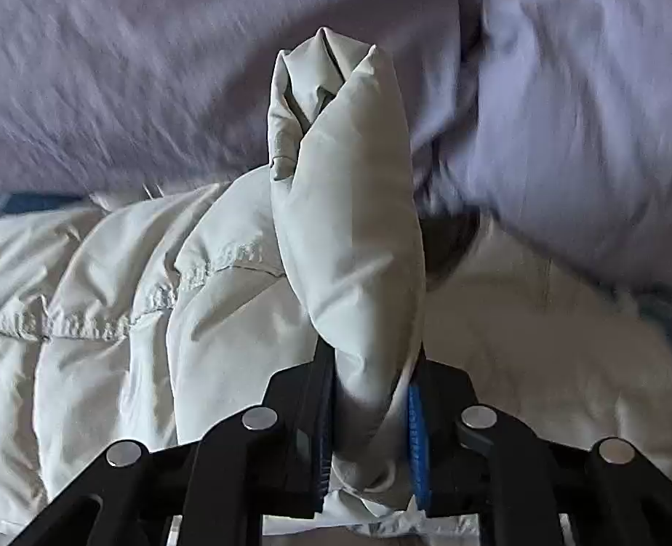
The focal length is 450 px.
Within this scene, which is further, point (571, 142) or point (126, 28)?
point (571, 142)

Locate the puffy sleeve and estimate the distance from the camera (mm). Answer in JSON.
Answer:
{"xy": [353, 213], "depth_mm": 101}

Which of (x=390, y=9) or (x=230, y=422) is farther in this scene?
(x=390, y=9)

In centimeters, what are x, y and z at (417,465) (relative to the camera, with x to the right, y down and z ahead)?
(1.4, 3.6, 7.8)

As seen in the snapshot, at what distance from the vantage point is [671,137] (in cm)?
33.8

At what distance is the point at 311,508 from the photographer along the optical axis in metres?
0.069

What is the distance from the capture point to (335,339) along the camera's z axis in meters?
0.098

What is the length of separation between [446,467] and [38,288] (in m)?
0.291

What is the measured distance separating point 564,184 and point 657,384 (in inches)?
8.47

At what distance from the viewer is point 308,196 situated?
0.344 feet

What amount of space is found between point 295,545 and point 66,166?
1.166ft

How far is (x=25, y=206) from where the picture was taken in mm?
340

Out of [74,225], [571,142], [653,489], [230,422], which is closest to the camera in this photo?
[653,489]

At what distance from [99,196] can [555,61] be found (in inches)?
16.35

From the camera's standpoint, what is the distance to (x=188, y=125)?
33.0 centimetres

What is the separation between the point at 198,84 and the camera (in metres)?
0.305

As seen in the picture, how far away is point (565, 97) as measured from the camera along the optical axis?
1.115ft

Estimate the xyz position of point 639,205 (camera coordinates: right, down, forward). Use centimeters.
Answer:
(31.6, -6.3, 38.8)
